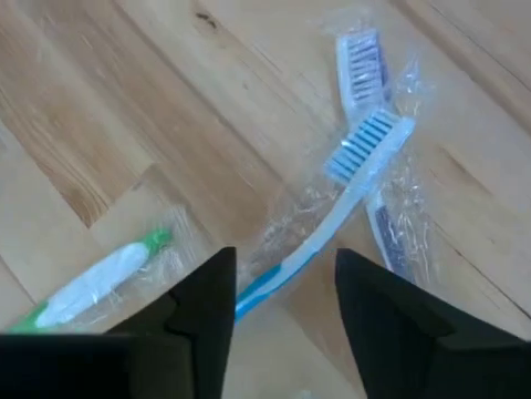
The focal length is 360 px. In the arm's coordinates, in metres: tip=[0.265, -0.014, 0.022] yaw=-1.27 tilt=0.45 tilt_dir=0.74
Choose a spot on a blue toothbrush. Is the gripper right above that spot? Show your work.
Blue toothbrush: at (342, 211)
Going straight down, the gripper lands at: (295, 252)
Error right in the image ≈ 0.019 m
Error up in the image ≈ 0.016 m
Image right, in the arm's axes = (cos(yaw), sin(yaw)) = (cos(-1.27), sin(-1.27)) = (0.296, -0.955)
Image up, in the arm's axes = (-sin(yaw), cos(yaw)) = (0.955, 0.296)
Move = error right × image right + error up × image up = 0.019 × (0.296, -0.955) + 0.016 × (0.955, 0.296) = (0.021, -0.013) m
New position = tip + move = (0.265, -0.014) + (0.021, -0.013) = (0.286, -0.027) m
Length of the move = √(0.021² + (-0.013)²) = 0.025 m
Lined up (within 0.02 m)? 0.025 ≥ 0.02, so no
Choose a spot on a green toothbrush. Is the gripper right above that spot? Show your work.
Green toothbrush: at (103, 282)
Going straight down, the gripper lands at: (295, 252)
Error right in the image ≈ -0.083 m
Error up in the image ≈ -0.014 m
Image right, in the arm's axes = (cos(yaw), sin(yaw)) = (cos(-1.27), sin(-1.27)) = (0.296, -0.955)
Image up, in the arm's axes = (-sin(yaw), cos(yaw)) = (0.955, 0.296)
Move = error right × image right + error up × image up = -0.083 × (0.296, -0.955) + (-0.014) × (0.955, 0.296) = (-0.038, 0.075) m
New position = tip + move = (0.265, -0.014) + (-0.038, 0.075) = (0.227, 0.061) m
Length of the move = √((-0.038)² + 0.075²) = 0.084 m
Lined up (within 0.02 m)? 0.084 ≥ 0.02, so no
